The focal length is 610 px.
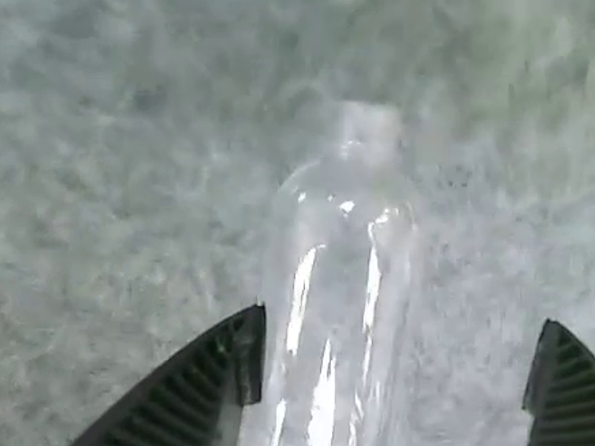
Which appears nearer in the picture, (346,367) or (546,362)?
(546,362)

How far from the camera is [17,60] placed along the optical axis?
0.17m

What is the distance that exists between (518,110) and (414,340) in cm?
7.4

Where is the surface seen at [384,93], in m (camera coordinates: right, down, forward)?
(0.024, -0.036, 0.171)

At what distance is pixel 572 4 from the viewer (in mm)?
166

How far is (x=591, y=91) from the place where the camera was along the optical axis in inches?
6.72

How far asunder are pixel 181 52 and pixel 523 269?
11.6 centimetres

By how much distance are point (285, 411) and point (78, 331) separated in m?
0.07

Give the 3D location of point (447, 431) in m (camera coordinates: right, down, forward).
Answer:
(0.047, 0.066, 0.192)

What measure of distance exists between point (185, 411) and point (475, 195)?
11.0 cm

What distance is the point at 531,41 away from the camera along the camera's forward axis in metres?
0.17

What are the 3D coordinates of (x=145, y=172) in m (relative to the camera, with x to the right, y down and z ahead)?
(-0.042, -0.014, 0.174)

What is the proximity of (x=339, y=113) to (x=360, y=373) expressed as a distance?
7.9 centimetres

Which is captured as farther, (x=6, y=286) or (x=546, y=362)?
(x=6, y=286)

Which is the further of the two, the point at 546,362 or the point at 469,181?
the point at 469,181

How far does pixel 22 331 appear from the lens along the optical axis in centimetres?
18.2

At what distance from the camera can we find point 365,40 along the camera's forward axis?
0.17 m

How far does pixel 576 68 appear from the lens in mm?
169

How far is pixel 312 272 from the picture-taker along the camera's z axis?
7.10 inches

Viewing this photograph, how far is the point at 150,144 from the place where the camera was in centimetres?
17.2

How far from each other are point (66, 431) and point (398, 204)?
120 mm
